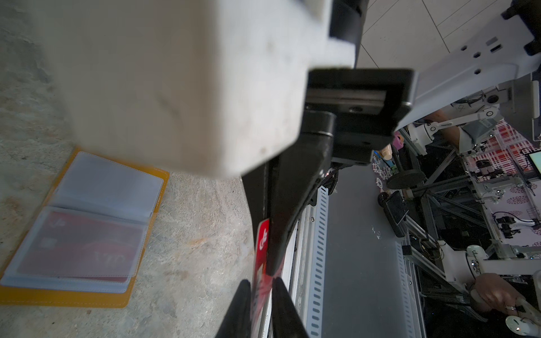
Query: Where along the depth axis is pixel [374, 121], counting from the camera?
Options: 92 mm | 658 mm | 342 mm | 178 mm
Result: 92 mm
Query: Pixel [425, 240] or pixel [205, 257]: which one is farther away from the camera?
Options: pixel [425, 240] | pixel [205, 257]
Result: pixel [425, 240]
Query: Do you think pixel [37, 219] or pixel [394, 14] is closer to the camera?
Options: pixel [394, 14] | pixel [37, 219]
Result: pixel [37, 219]
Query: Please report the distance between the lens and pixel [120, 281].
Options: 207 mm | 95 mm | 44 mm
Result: 207 mm
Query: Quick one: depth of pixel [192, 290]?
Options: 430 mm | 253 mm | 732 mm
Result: 253 mm
